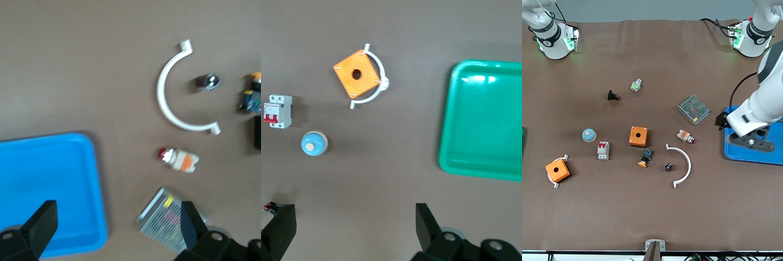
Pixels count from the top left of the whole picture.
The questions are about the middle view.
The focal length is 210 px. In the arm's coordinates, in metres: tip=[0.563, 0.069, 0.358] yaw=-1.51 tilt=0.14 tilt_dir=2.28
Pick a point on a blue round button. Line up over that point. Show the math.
Blue round button: pixel (314, 144)
Going straight down, the gripper lands at: (380, 125)
Error right in the image ≈ -0.157 m
Error up in the image ≈ -0.042 m
Image right, in the arm's axes = (cos(yaw), sin(yaw)) = (cos(-1.51), sin(-1.51)) = (0.061, -0.998)
Image up, in the arm's axes = (-sin(yaw), cos(yaw)) = (0.998, 0.061)
Move = error right × image right + error up × image up = -0.157 × (0.061, -0.998) + (-0.042) × (0.998, 0.061) = (-0.051, 0.154) m
Target = tip + move = (0.563, 0.069) + (-0.051, 0.154) = (0.512, 0.223) m
Distance to move = √((-0.051)² + 0.154²) = 0.162 m
Lined up already (within 0.02 m)? 0.162 ≥ 0.02, so no
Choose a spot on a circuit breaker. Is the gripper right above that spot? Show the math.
Circuit breaker: pixel (278, 111)
Going straight down, the gripper lands at: (380, 125)
Error right in the image ≈ -0.228 m
Error up in the image ≈ 0.042 m
Image right, in the arm's axes = (cos(yaw), sin(yaw)) = (cos(-1.51), sin(-1.51)) = (0.061, -0.998)
Image up, in the arm's axes = (-sin(yaw), cos(yaw)) = (0.998, 0.061)
Move = error right × image right + error up × image up = -0.228 × (0.061, -0.998) + 0.042 × (0.998, 0.061) = (0.028, 0.230) m
Target = tip + move = (0.563, 0.069) + (0.028, 0.230) = (0.591, 0.299) m
Distance to move = √(0.028² + 0.230²) = 0.232 m
Lined up (within 0.02 m)? 0.232 ≥ 0.02, so no
